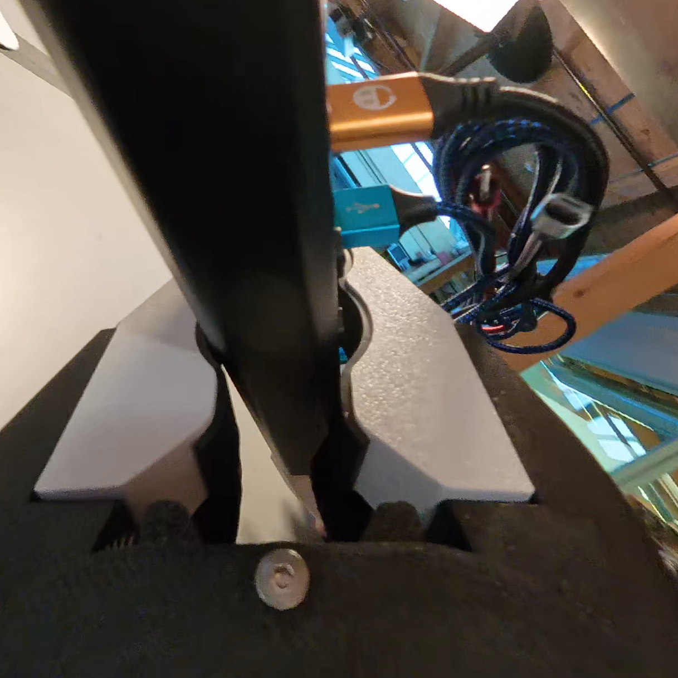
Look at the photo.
Query: Say whether the orange plug at (x=379, y=115) is located less than 3 cm from the camera that shot this. Return a boolean.
Result: false
Query: Given the blue plug at (x=366, y=214) and the point at (x=673, y=312), return the one farther from the camera.
Result: the point at (x=673, y=312)
Query: How much distance separates the camera from the black hub at (x=186, y=112)? No need to be exact.
Result: 4 cm
Query: From the camera's viewpoint, is the point at (x=285, y=237) closer in than the point at (x=551, y=180)? Return a boolean.
Result: true
Query: The point at (x=561, y=451) and the point at (x=309, y=399): which of them is farther from the lens?
Result: the point at (x=309, y=399)
Query: The point at (x=670, y=493) vs the point at (x=668, y=374): is the first one farther from the camera? Return a boolean.
Result: true
